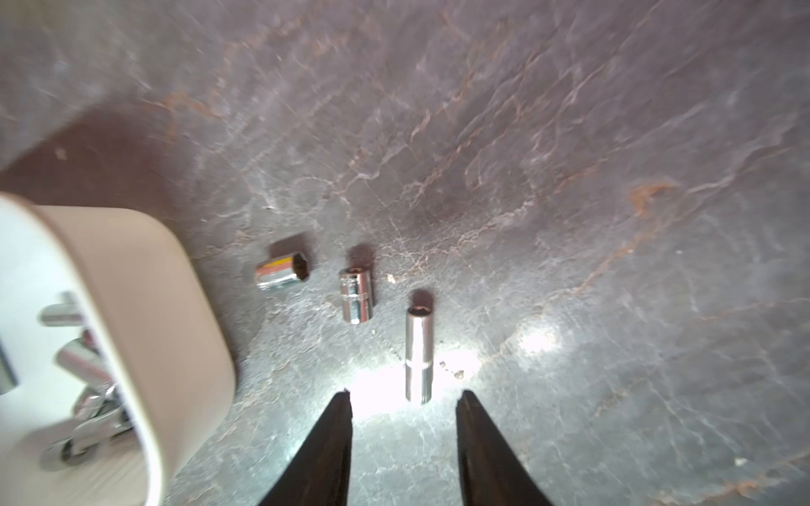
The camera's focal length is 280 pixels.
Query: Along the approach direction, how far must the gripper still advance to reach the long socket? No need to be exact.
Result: 0.05 m.
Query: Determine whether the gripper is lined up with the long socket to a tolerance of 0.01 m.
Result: No.
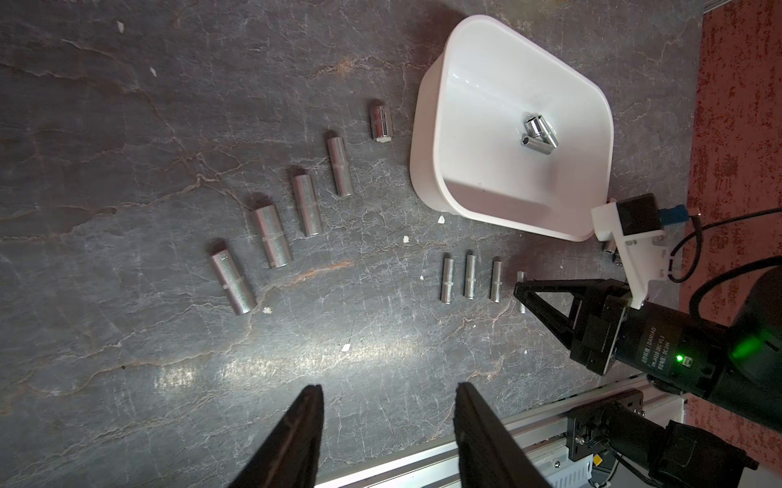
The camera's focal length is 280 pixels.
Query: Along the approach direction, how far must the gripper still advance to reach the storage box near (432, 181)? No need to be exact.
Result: 0.17 m.
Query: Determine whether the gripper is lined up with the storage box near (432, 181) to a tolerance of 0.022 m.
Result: No.
